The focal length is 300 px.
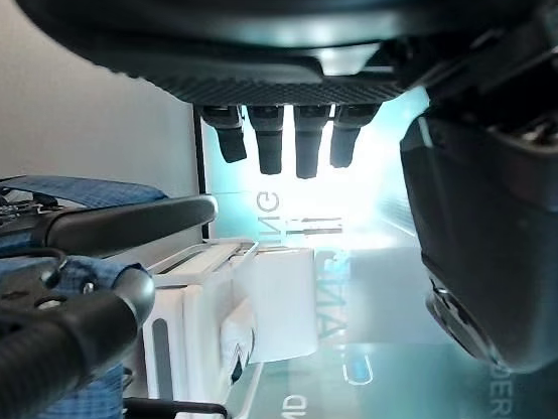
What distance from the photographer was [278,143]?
5.68 inches

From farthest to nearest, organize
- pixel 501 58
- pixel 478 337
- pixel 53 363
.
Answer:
pixel 53 363
pixel 478 337
pixel 501 58

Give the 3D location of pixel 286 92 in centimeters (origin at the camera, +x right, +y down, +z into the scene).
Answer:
(0.2, -2.8, 7.4)

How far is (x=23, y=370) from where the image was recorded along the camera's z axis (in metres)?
0.099

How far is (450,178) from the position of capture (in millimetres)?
60

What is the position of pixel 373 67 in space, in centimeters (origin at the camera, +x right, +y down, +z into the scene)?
(2.0, -3.0, 6.3)

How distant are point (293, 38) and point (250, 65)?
0.011 meters

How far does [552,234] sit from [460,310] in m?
0.032

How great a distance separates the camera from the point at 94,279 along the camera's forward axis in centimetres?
16.4

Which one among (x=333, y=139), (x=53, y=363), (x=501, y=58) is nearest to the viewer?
(x=501, y=58)

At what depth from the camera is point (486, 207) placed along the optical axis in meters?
0.054

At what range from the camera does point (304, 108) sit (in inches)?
4.52

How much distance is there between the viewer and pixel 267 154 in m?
0.150

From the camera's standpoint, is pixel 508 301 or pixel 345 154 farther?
pixel 345 154

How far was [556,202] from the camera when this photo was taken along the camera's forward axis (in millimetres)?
44

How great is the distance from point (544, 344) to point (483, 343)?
0.013m

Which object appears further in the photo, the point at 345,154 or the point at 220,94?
the point at 345,154

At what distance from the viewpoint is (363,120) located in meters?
0.119

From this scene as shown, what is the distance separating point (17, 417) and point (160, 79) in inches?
3.84

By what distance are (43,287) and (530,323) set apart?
6.59 inches

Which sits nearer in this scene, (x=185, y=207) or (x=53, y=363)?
(x=53, y=363)

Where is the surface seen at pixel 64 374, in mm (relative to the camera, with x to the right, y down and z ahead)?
(-73, 57, 110)
